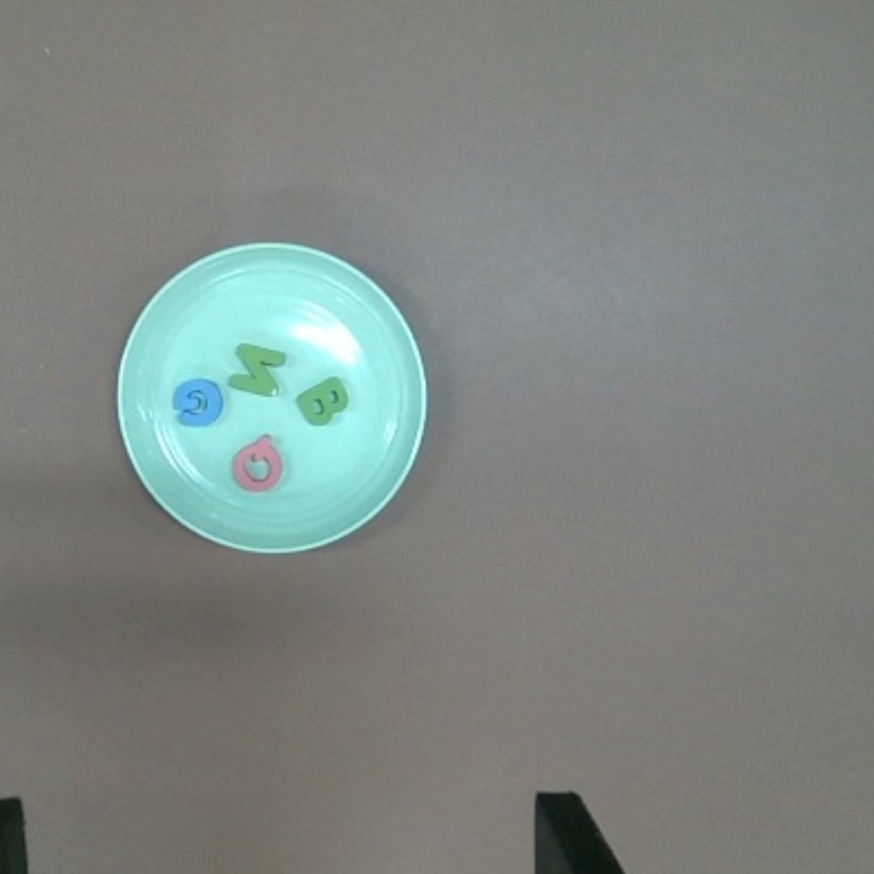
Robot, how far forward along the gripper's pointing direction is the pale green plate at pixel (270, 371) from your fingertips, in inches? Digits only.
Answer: 16.7
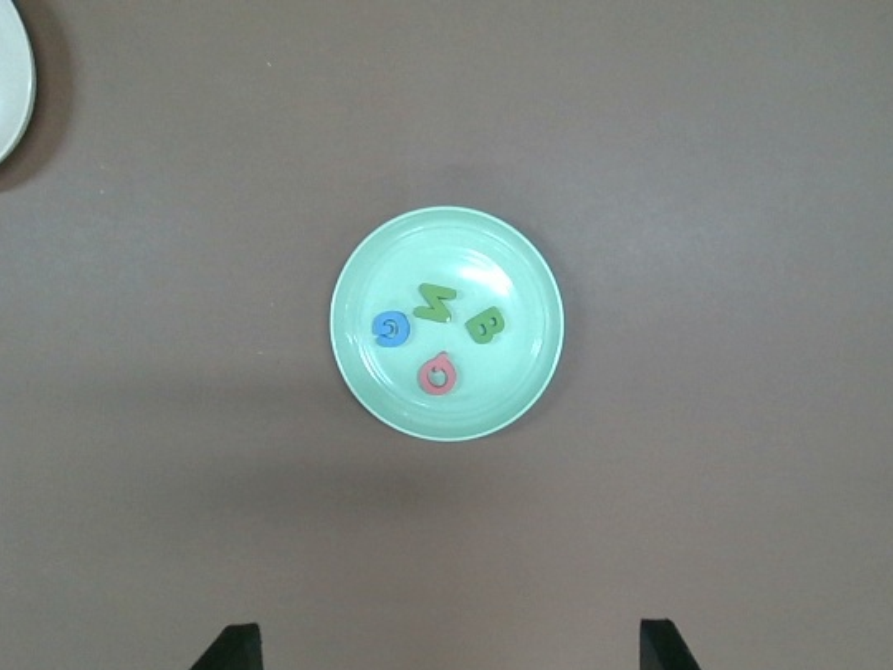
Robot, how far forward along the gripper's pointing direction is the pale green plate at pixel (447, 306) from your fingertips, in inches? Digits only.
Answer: 16.2
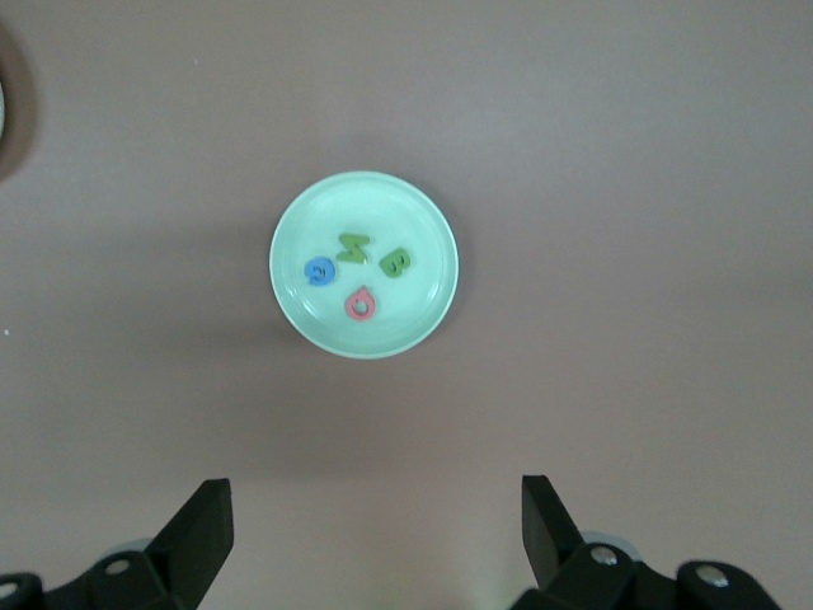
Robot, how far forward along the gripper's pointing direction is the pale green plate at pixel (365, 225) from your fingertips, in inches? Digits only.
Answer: 14.9
